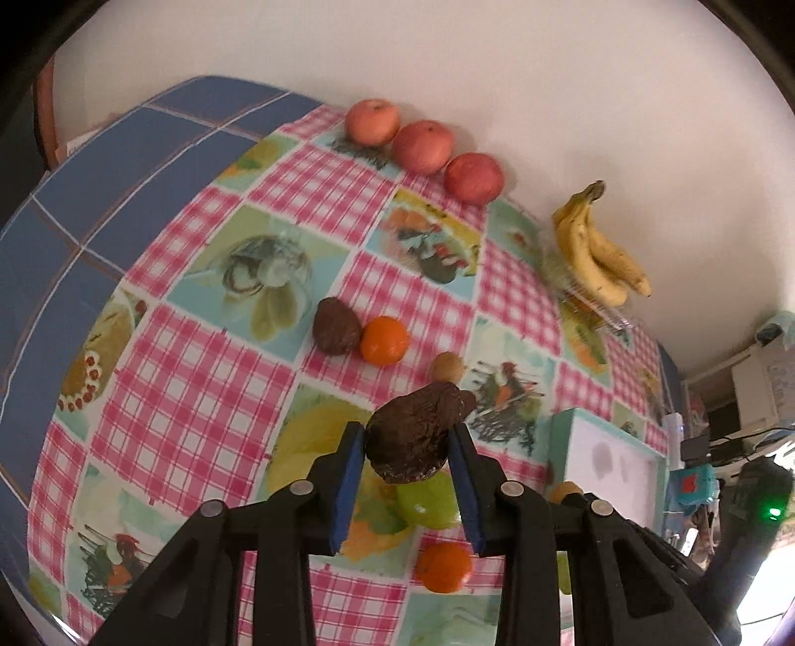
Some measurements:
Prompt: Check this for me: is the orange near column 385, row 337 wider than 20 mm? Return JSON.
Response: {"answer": true}

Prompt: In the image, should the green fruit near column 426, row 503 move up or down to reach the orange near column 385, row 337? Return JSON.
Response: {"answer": "up"}

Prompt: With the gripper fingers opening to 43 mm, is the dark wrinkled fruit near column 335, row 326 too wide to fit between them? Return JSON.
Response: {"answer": false}

